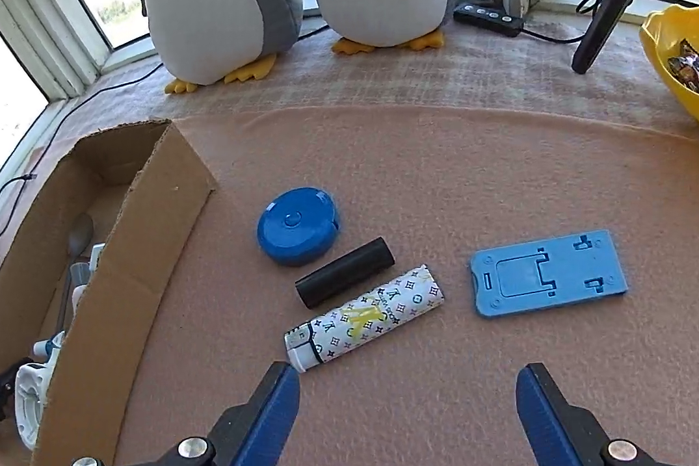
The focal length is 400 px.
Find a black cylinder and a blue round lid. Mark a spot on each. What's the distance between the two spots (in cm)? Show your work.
Black cylinder: at (373, 257), depth ≈ 20.4 cm
Blue round lid: at (298, 225), depth ≈ 22.3 cm
Difference across the image ≈ 4.9 cm
Depth difference = 22.3 - 20.4 = 1.9 cm
Total distance = sqrt(difference across the image^2 + depth difference^2) = sqrt(4.9^2 + 1.9^2) = 5.3 cm
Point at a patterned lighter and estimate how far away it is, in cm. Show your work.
Location: (323, 339)
Opposite edges: (288, 356), (436, 283)
Size in pixels = sqrt((436 - 288)^2 + (356 - 283)^2) = 165 px
Physical size ≈ 8.1 cm
Distance = focal length * physical size / size in pixels = 400 * 8.1 / 165 = 19.6 cm
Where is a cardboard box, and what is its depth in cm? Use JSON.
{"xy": [142, 184], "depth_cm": 19.9}
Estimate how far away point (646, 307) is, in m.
0.178
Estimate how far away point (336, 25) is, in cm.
31.2
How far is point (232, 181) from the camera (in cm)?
27.3
